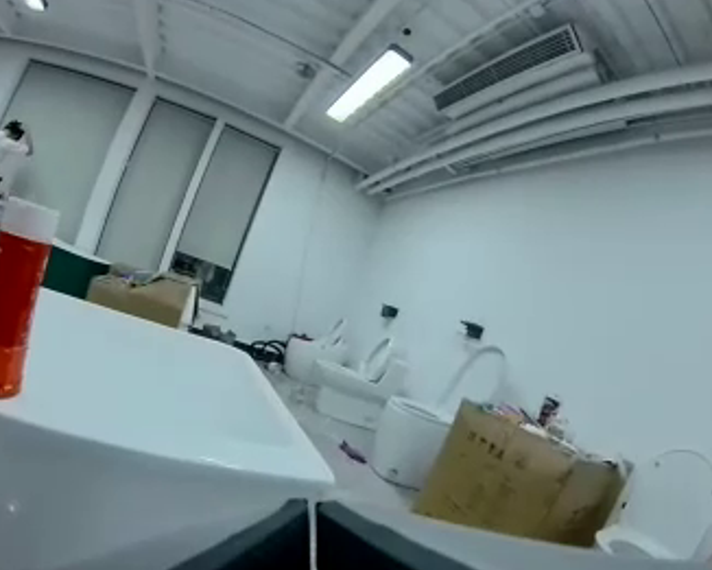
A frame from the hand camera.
Seen from the camera, which is farther off, the white bathtub seen at (88, 411) or the surface at (555, 208)? Tell me briefly.
The surface at (555, 208) lies farther out.
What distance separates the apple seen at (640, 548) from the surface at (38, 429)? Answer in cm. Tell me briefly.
I don't see an apple.
which is nearer, the surface at (328, 420) or the surface at (167, 243)
Tell me briefly.
The surface at (328, 420) is the nearer one.
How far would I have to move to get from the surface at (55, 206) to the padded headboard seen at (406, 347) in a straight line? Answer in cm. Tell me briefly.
There isn't a padded headboard in this view.
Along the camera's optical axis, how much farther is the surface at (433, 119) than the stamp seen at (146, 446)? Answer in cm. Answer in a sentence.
This image doesn't seem to have a stamp in it.
